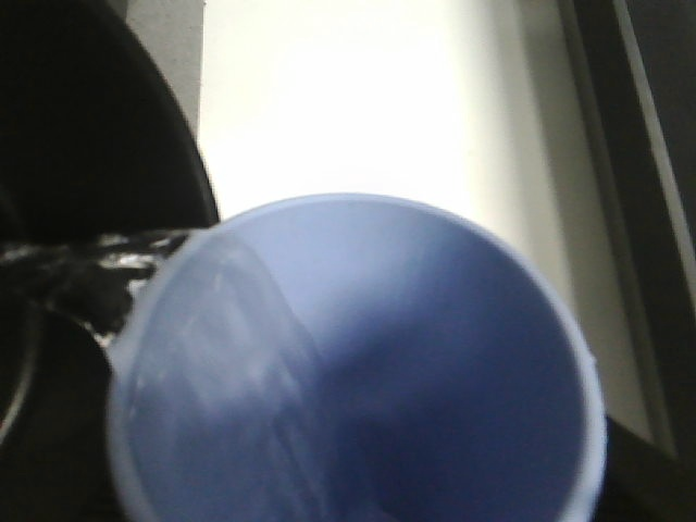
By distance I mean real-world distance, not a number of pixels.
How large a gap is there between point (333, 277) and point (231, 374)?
0.032 metres

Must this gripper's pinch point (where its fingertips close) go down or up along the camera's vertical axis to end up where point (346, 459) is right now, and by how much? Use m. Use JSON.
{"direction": "down", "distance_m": 0.027}

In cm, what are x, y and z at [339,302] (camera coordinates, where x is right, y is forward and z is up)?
(-0.1, 13.1, -1.3)

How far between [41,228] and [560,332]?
0.689 feet

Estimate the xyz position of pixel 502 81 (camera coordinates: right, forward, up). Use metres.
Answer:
(0.112, 0.381, 0.118)

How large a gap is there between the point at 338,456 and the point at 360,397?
19mm

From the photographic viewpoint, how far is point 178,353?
0.314ft

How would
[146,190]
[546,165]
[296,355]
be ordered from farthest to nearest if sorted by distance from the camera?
[546,165]
[146,190]
[296,355]

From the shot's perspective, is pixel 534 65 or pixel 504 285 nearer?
pixel 504 285

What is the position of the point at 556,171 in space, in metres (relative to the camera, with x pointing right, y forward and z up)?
(0.138, 0.352, 0.050)

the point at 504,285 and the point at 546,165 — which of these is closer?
the point at 504,285

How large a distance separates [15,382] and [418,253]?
0.187 m

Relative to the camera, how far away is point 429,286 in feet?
0.411

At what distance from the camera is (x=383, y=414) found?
0.470ft

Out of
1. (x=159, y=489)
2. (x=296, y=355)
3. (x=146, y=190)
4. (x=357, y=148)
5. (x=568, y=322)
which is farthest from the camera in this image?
(x=357, y=148)

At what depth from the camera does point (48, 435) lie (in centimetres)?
21.1

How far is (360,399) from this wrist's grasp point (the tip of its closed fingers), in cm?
2.9

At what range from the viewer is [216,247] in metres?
0.103

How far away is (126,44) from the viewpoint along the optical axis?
6.77 inches

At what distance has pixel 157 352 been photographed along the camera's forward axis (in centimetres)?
8.8

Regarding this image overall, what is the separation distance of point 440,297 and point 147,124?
12.4 cm

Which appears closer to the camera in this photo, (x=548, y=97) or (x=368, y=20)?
(x=548, y=97)

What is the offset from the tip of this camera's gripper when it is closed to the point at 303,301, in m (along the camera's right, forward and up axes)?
(-0.013, 0.010, 0.019)

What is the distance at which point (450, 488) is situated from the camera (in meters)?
0.067

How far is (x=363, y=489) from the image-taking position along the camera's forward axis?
14.8cm

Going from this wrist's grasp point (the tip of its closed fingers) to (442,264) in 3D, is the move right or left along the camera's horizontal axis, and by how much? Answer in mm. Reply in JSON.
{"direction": "right", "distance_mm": 19}

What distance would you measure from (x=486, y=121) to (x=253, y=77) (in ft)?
0.637
